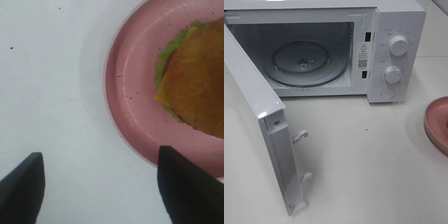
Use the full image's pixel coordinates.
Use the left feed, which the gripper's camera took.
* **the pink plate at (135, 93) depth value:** 28.9 centimeters
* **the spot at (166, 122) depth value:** 28.8 centimeters
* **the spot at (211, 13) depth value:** 26.9 centimeters
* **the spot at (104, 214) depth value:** 31.5 centimeters
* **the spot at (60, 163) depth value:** 31.6 centimeters
